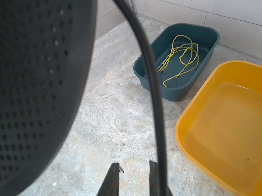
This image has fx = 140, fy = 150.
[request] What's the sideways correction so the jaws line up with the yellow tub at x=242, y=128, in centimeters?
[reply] The lateral offset of the yellow tub at x=242, y=128 from the gripper fingertips is 23.0 centimeters right.
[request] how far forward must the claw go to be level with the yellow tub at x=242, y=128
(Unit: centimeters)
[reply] The forward offset of the yellow tub at x=242, y=128 from the gripper's fingertips along the gripper's axis is 16.9 centimeters.
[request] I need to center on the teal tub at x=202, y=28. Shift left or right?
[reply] Relative to the end effector, the teal tub at x=202, y=28 falls on the right.
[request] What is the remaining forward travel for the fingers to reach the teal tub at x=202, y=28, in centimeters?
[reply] Moving straight along its axis, the tool tip reaches the level of the teal tub at x=202, y=28 after 39.4 centimeters.
